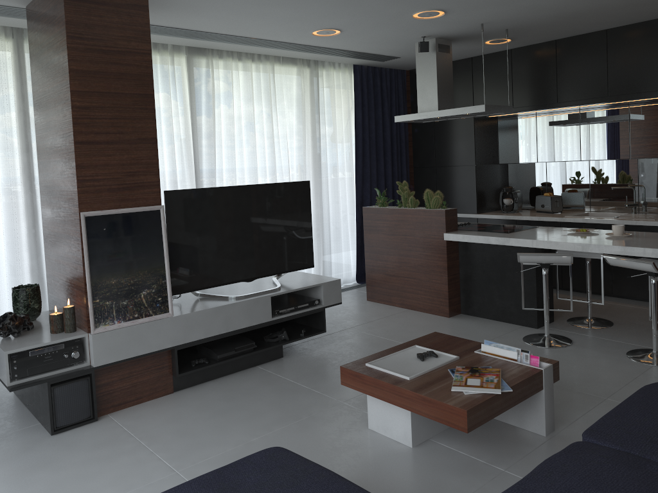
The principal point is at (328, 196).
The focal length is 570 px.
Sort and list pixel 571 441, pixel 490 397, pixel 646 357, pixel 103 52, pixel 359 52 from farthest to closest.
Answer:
pixel 359 52 → pixel 646 357 → pixel 103 52 → pixel 571 441 → pixel 490 397

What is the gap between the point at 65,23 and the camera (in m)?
3.18

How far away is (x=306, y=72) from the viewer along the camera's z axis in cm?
619

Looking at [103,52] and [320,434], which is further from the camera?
[103,52]

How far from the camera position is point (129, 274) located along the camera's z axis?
3.40 meters

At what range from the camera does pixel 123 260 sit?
3.38 meters

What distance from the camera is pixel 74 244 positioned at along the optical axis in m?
3.34

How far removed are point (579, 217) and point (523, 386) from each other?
348 cm

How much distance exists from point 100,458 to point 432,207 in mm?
3330

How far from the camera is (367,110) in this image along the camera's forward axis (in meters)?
6.70

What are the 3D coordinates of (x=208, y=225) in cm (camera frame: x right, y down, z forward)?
(-84, 21, 395)

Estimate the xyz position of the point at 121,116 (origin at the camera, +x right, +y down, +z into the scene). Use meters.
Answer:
(-1.24, -0.47, 3.39)

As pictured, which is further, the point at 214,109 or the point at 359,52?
the point at 359,52

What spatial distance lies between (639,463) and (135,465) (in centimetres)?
219

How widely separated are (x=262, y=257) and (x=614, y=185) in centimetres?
398

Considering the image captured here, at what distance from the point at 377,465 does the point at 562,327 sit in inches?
102

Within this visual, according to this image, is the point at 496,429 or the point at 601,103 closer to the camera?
the point at 496,429

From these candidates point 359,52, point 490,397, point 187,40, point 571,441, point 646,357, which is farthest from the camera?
point 359,52

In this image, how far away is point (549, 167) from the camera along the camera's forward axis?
654 centimetres

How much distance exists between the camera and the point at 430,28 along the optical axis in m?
4.95

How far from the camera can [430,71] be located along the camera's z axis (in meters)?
5.40

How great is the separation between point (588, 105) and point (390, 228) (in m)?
2.30

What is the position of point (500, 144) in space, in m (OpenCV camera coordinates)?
(2.05, -0.61, 6.77)
